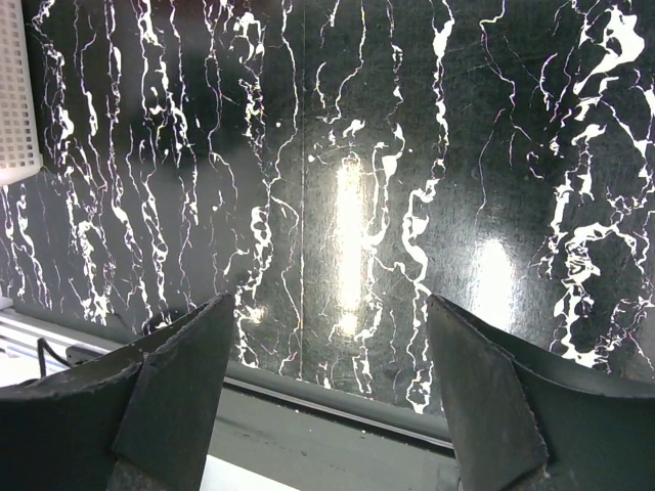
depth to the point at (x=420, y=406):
42 centimetres
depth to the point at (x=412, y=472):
44 centimetres
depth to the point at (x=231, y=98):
42 centimetres
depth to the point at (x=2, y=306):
70 centimetres
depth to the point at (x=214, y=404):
13 centimetres
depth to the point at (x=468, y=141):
34 centimetres
